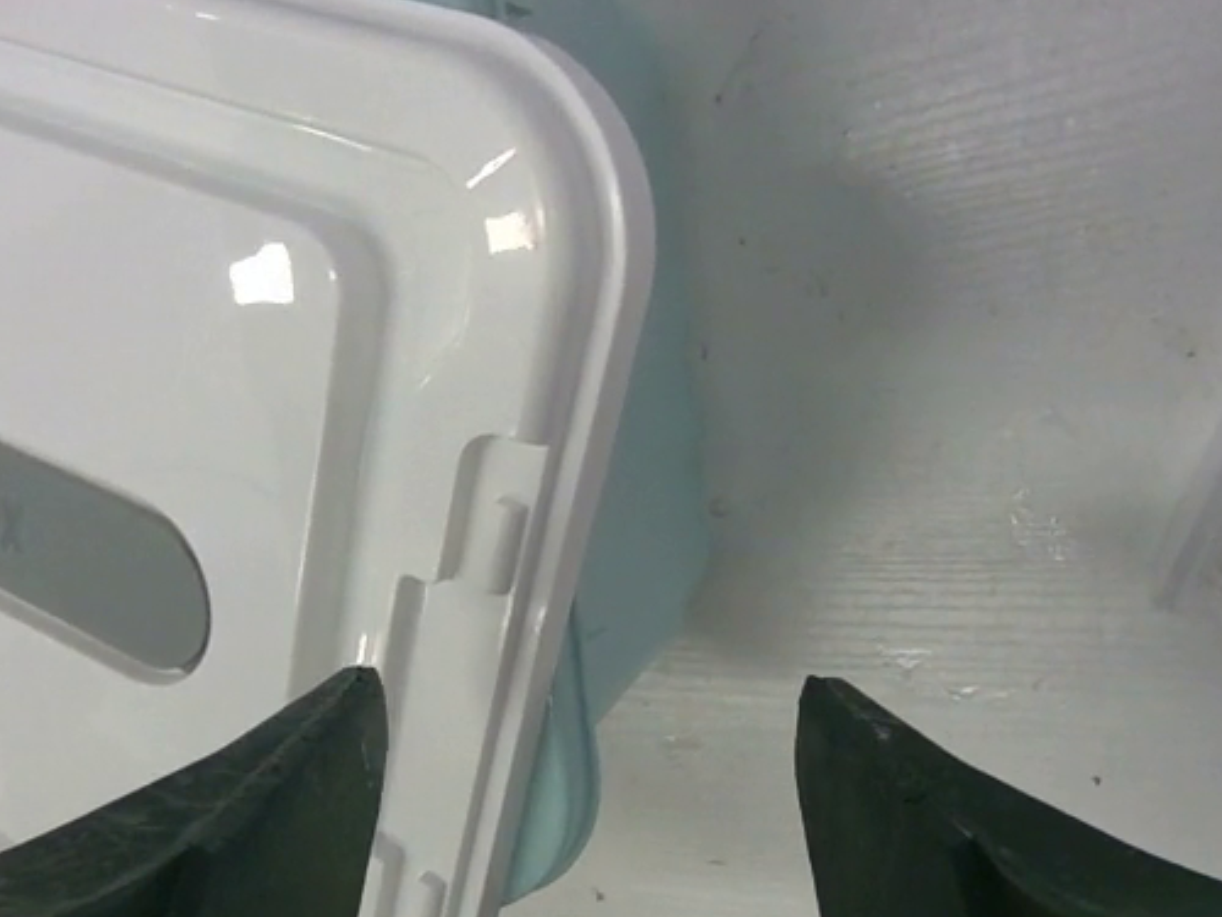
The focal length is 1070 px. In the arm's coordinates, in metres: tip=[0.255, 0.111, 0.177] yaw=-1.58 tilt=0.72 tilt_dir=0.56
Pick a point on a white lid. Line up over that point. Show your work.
White lid: pixel (116, 294)
Spot straight below the gripper: (860, 467)
Error right in the image ≈ -0.100 m
Error up in the image ≈ 0.051 m
Image right, in the arm's axes = (cos(yaw), sin(yaw)) = (cos(-1.58), sin(-1.58)) = (-0.009, -1.000)
Image up, in the arm's axes = (-sin(yaw), cos(yaw)) = (1.000, -0.009)
Move = error right × image right + error up × image up = -0.100 × (-0.009, -1.000) + 0.051 × (1.000, -0.009) = (0.052, 0.100) m
New position = tip + move = (0.255, 0.111) + (0.052, 0.100) = (0.307, 0.211) m
Length of the move = √(0.052² + 0.100²) = 0.113 m
Lined up already (within 0.02 m)? 0.113 ≥ 0.02, so no
